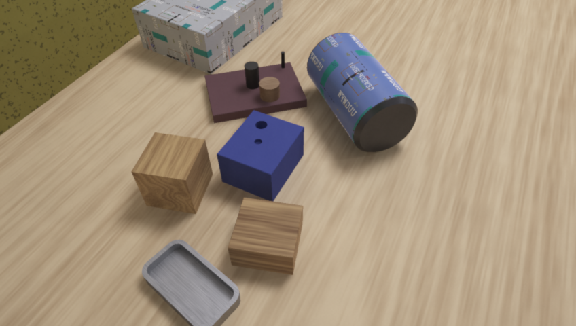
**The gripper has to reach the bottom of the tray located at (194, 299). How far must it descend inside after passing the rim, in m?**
0.008 metres

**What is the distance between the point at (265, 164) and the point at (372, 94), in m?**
0.113 metres

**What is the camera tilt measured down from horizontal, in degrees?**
48°

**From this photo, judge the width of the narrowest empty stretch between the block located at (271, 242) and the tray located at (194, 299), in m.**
0.013 metres

